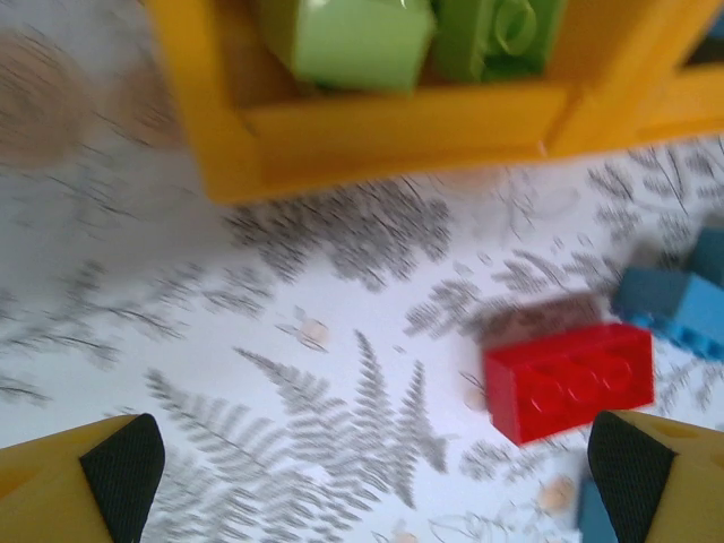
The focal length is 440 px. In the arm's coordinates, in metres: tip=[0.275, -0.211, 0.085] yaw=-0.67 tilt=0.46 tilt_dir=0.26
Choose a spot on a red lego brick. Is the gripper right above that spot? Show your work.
Red lego brick: at (551, 384)
Going straight down, the gripper lands at: (317, 351)
Error right in the image: about 0.085 m
Error up in the image: about -0.016 m
Image right, in the arm's axes = (cos(yaw), sin(yaw)) = (cos(-0.67), sin(-0.67)) = (0.784, -0.621)
Image up, in the arm's axes = (-sin(yaw), cos(yaw)) = (0.621, 0.784)
Move = error right * image right + error up * image up = 0.085 * (0.784, -0.621) + (-0.016) * (0.621, 0.784) = (0.057, -0.065) m
Target = tip + move = (0.275, -0.211) + (0.057, -0.065) = (0.332, -0.276) m
Length of the move = sqrt(0.057^2 + (-0.065)^2) = 0.086 m
Lined up (within 0.02 m)? 0.086 >= 0.02, so no
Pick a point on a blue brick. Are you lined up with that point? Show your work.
Blue brick: at (677, 304)
Going straight down, the gripper lands at: (317, 351)
Error right in the image: about 0.134 m
Error up in the image: about 0.013 m
Image right, in the arm's axes = (cos(yaw), sin(yaw)) = (cos(-0.67), sin(-0.67)) = (0.784, -0.621)
Image up, in the arm's axes = (-sin(yaw), cos(yaw)) = (0.621, 0.784)
Move = error right * image right + error up * image up = 0.134 * (0.784, -0.621) + 0.013 * (0.621, 0.784) = (0.113, -0.073) m
Target = tip + move = (0.275, -0.211) + (0.113, -0.073) = (0.388, -0.284) m
Length of the move = sqrt(0.113^2 + (-0.073)^2) = 0.135 m
Lined up (within 0.02 m)? 0.135 >= 0.02, so no
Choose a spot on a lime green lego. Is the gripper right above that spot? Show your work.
Lime green lego: at (345, 44)
Going straight down, the gripper lands at: (317, 351)
Error right in the image: about 0.000 m
Error up in the image: about 0.087 m
Image right, in the arm's axes = (cos(yaw), sin(yaw)) = (cos(-0.67), sin(-0.67)) = (0.784, -0.621)
Image up, in the arm's axes = (-sin(yaw), cos(yaw)) = (0.621, 0.784)
Move = error right * image right + error up * image up = 0.000 * (0.784, -0.621) + 0.087 * (0.621, 0.784) = (0.054, 0.068) m
Target = tip + move = (0.275, -0.211) + (0.054, 0.068) = (0.329, -0.143) m
Length of the move = sqrt(0.054^2 + 0.068^2) = 0.087 m
Lined up (within 0.02 m)? 0.087 >= 0.02, so no
